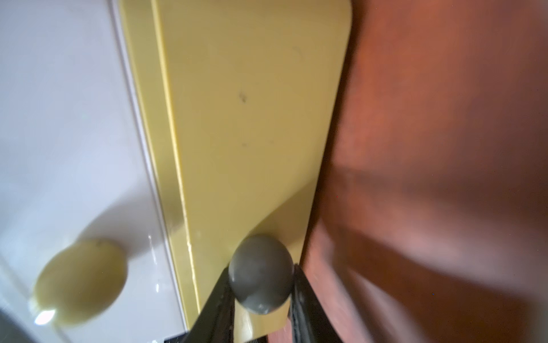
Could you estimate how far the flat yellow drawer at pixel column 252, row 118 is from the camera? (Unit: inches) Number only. 2.4
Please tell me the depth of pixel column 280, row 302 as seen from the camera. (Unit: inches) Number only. 2.9
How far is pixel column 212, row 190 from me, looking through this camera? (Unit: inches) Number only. 2.6
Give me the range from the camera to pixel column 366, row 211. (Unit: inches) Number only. 2.6
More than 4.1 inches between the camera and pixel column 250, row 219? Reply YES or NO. NO
